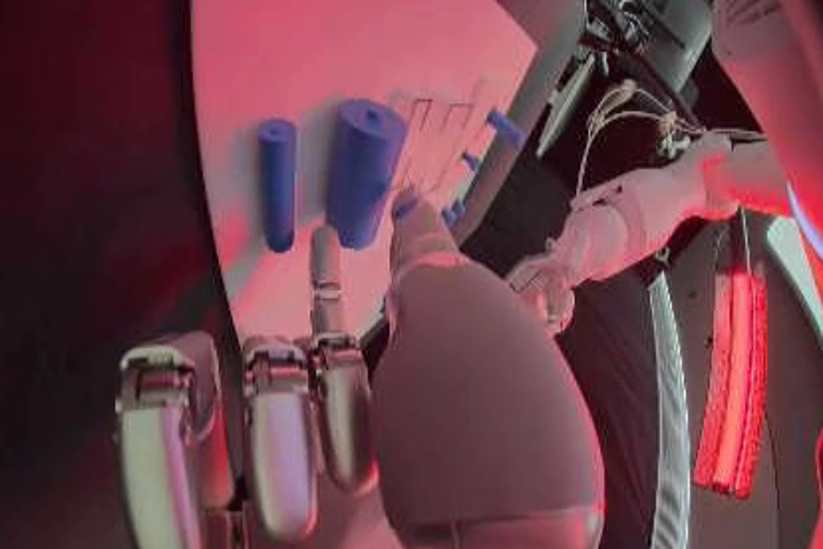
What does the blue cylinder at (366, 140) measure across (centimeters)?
3.0 centimeters
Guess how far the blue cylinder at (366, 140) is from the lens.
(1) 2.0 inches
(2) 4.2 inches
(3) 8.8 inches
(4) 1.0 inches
(2)
